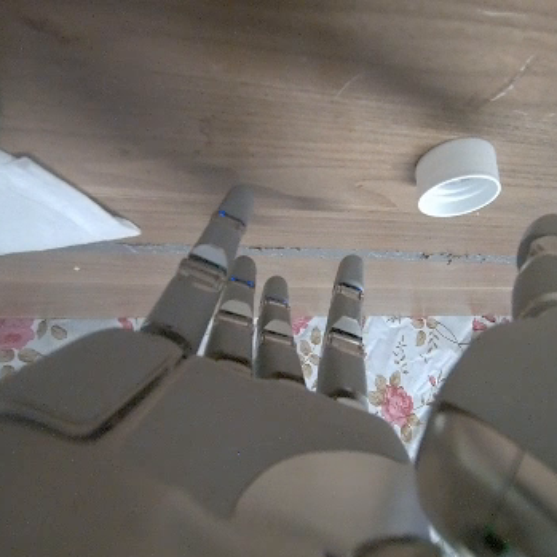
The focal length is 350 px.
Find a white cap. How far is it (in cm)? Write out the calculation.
Location: (457, 168)
Edges: (451, 141), (462, 214)
Size in the image = √((462 - 451)² + (214 - 141)²) = 74 px
Physical size ≈ 3.5 cm
Depth = focal length × physical size / size in the image = 350 × 3.5 / 74 = 16.6 cm
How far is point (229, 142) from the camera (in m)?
0.151
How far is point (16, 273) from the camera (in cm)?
29.5
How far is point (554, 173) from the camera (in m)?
0.187
